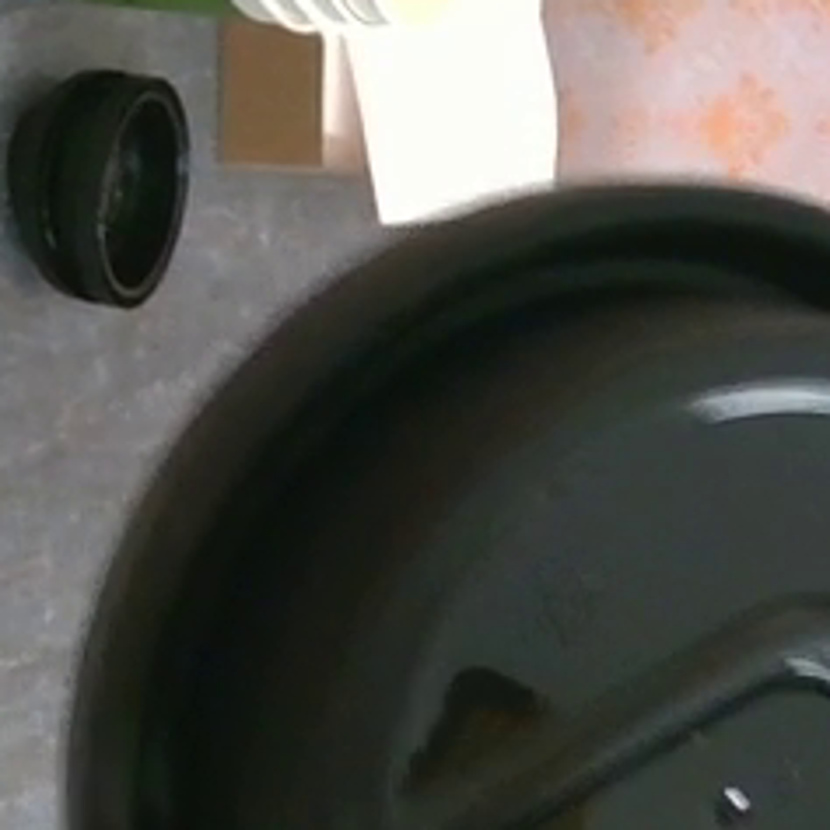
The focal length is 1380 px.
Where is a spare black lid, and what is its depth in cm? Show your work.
Position in the image: (103, 183)
Edges: (98, 71), (98, 302)
Apparent size = 302 - 71 = 231 px
Physical size ~ 8.5 cm
Depth = focal length * physical size / apparent size = 1380 * 8.5 / 231 = 50.8 cm
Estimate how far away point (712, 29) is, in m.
0.807
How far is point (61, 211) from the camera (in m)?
0.508
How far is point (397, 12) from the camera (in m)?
0.455
